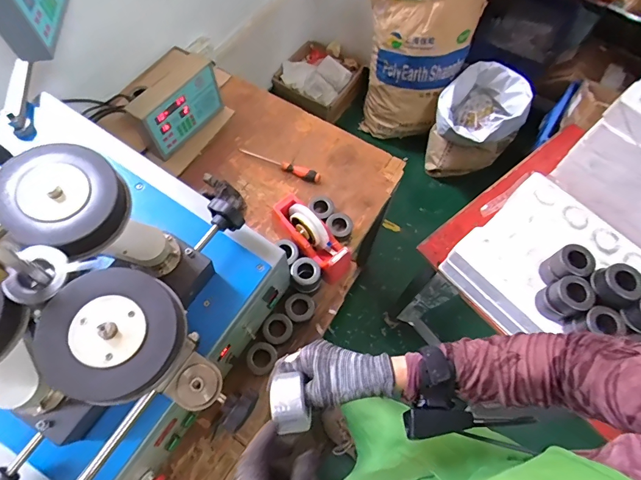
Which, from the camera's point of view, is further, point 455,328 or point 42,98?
point 455,328

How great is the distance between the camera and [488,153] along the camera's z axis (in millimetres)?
1555

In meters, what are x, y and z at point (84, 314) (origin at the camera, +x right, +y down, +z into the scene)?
(-0.241, 0.076, 0.400)

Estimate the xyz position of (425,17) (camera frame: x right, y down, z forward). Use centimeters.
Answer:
(35.0, -74.0, 130.2)

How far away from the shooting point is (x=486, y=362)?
16.36 inches

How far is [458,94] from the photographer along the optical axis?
1616 mm

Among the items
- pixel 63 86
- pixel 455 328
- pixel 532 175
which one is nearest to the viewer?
pixel 532 175

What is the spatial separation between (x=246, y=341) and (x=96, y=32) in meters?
0.880

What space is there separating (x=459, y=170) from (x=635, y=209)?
3.001 ft

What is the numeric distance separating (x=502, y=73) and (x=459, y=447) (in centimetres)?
140.2

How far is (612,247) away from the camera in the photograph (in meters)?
0.763

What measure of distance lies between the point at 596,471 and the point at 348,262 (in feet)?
1.987

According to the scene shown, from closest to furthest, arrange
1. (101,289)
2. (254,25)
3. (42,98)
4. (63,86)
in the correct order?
(101,289) → (42,98) → (63,86) → (254,25)

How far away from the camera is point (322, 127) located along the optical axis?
104.4cm

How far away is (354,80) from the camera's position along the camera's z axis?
1.681m

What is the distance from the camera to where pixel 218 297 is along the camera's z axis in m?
0.659

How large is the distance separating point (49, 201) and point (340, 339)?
3.810 ft

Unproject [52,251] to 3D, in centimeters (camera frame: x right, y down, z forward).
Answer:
(-28.6, 1.2, 41.7)

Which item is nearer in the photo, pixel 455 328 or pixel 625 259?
pixel 625 259

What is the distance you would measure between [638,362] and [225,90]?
1.034m

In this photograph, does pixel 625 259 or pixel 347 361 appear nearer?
pixel 347 361

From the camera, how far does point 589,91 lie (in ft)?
4.666

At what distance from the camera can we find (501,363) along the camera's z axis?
0.411m
